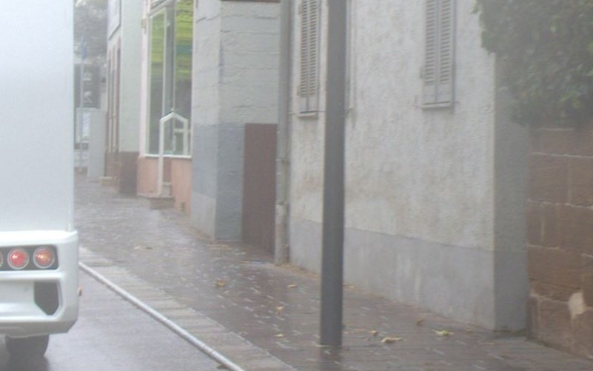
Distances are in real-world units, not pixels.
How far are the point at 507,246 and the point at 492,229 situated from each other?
0.38 metres

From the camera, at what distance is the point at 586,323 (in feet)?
48.8

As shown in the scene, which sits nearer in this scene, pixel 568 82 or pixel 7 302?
pixel 7 302

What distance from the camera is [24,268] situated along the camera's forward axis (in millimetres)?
12833

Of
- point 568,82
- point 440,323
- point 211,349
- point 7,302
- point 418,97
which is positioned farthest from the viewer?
point 418,97

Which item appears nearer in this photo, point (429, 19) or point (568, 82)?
point (568, 82)

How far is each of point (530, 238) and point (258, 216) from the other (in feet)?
39.6

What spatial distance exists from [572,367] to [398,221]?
503 centimetres

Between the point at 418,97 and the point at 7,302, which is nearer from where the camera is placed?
the point at 7,302

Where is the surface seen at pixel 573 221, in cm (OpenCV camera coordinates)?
(163, 21, 1509)

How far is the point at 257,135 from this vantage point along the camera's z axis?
28041 mm

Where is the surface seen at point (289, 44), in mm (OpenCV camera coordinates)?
(-80, -1541, 28049)

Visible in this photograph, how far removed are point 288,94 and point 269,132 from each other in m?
0.47

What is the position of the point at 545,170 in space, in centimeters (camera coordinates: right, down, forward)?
(158, -9, 1620)

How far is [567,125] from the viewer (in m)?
15.1

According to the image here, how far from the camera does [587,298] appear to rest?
1486cm

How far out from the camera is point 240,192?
28159 mm

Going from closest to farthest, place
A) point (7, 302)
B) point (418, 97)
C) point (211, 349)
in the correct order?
point (7, 302) < point (211, 349) < point (418, 97)

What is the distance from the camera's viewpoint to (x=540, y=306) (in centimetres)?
1619

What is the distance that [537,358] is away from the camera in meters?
15.1

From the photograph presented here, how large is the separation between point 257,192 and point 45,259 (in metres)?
15.3

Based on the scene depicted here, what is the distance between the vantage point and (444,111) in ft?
59.2

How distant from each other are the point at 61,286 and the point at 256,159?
15.2m
